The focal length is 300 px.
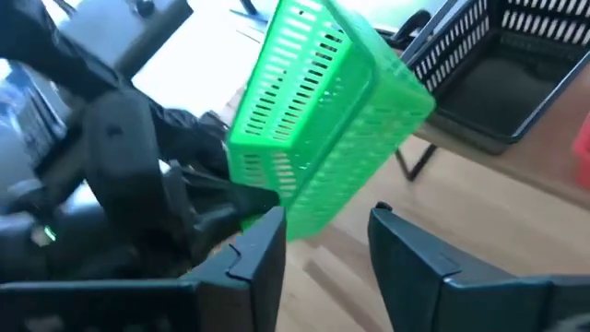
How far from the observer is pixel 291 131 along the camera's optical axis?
28.5cm

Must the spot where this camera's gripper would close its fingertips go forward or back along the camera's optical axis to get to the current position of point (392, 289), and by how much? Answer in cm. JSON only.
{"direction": "back", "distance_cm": 2.5}

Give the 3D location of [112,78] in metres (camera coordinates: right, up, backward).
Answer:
(-0.223, 0.104, -0.350)

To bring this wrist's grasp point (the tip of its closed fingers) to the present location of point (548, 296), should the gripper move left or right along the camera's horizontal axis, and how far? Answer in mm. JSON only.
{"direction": "right", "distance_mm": 22}

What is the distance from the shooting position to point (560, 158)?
0.769 feet

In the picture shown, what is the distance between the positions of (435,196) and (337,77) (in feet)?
0.80

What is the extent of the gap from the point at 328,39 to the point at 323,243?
0.29 meters

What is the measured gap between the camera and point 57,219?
0.16 metres

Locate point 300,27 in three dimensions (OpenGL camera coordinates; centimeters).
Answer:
(0.0, 10.7, -22.8)

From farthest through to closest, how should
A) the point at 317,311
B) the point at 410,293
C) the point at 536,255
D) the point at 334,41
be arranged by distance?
the point at 317,311 > the point at 536,255 > the point at 334,41 > the point at 410,293

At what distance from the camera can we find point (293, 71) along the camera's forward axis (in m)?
0.25

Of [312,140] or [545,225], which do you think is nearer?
[312,140]

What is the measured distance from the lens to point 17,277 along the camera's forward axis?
0.15 metres

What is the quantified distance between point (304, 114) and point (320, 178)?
10.4 cm

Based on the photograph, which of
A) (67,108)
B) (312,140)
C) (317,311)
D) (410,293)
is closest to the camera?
(410,293)

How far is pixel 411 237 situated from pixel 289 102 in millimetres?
207

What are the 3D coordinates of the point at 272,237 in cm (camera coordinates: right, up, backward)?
(-0.7, -1.8, -7.8)

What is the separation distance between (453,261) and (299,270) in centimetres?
39.5

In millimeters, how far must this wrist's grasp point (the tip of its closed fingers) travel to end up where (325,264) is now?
339

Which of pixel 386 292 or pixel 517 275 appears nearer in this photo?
pixel 386 292

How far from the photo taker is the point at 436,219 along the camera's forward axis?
0.39 m

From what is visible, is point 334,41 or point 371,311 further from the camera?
point 371,311

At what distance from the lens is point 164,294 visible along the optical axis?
1.36 inches

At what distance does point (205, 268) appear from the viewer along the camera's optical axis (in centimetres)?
6.2

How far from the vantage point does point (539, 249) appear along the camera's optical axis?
0.33m

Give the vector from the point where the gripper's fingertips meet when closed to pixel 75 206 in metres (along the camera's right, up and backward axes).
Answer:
(-0.135, -0.003, -0.055)

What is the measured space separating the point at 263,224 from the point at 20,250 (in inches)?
5.71
